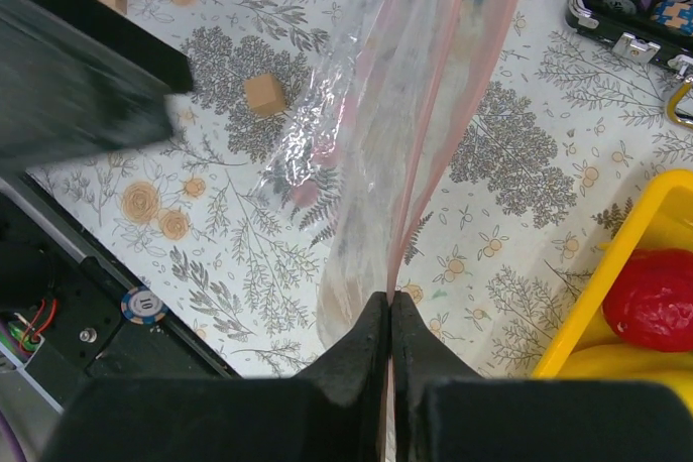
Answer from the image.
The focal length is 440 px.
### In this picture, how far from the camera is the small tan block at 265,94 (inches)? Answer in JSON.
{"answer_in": 14.4}

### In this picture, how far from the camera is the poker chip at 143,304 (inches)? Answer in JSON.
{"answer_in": 15.8}

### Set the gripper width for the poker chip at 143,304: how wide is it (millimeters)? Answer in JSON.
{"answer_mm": 40}

